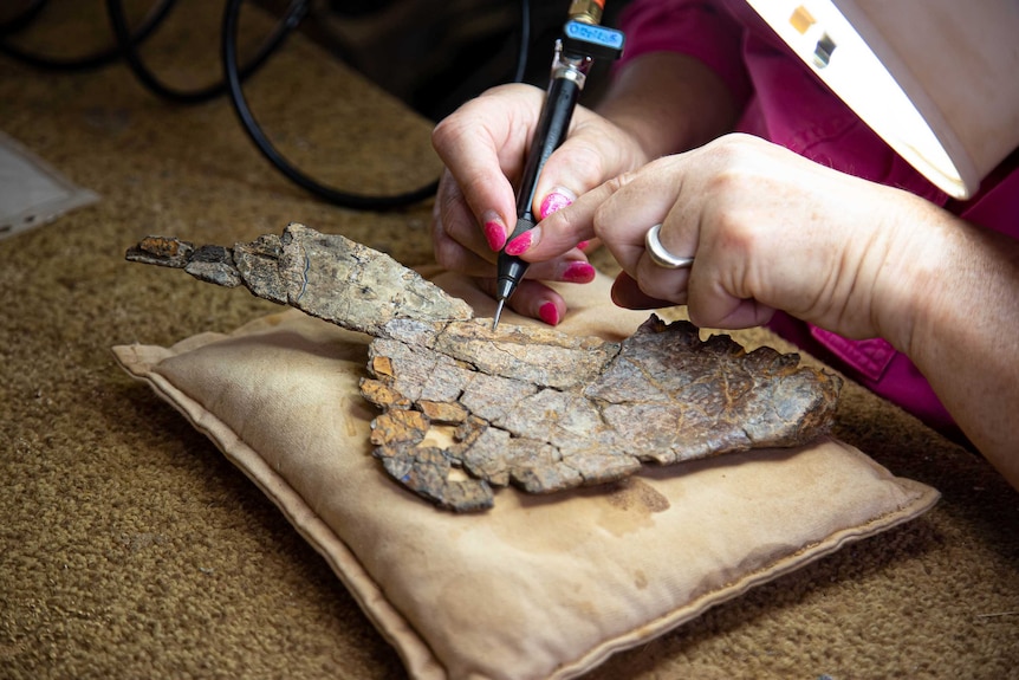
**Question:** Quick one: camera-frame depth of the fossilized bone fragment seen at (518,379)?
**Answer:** 0.589 m

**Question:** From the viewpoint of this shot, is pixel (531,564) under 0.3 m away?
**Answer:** Nope

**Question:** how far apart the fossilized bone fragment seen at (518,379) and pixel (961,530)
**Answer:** 0.201 m

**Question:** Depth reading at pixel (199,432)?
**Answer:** 0.620 m

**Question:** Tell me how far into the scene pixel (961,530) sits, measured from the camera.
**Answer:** 0.601 m

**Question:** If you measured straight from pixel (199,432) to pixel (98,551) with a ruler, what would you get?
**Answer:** 0.073 m

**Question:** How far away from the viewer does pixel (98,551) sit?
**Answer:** 0.570 m

